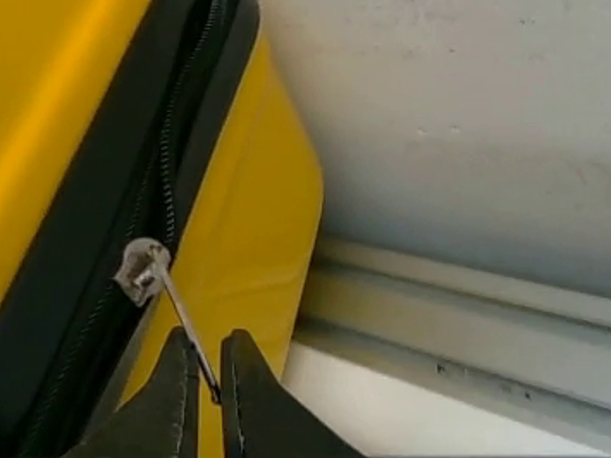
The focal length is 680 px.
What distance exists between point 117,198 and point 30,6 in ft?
0.15

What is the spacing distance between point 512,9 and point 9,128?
125mm

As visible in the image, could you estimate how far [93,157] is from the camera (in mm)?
147

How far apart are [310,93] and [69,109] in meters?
0.12

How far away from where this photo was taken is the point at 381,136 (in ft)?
0.80

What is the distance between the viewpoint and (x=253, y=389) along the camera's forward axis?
104mm

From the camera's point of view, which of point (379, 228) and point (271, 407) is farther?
point (379, 228)

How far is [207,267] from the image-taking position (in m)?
0.18

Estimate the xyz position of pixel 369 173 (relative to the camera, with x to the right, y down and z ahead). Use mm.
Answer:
(24, -21, 265)

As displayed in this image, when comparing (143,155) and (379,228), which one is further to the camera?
(379,228)

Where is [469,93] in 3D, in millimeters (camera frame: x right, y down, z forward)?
(48, -40, 207)

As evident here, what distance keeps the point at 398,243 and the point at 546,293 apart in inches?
2.59

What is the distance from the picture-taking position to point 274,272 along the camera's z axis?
9.03 inches

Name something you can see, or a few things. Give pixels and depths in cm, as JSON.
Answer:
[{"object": "slider", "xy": [143, 269], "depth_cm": 15.1}, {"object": "metal rail", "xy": [527, 341], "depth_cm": 23.4}, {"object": "white back wall", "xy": [491, 31], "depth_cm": 18.5}]

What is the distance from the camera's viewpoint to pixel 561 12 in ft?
0.56

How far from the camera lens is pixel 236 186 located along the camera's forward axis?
0.20 metres

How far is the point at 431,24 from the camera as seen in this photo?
19.4 cm

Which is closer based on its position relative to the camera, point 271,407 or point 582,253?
point 271,407
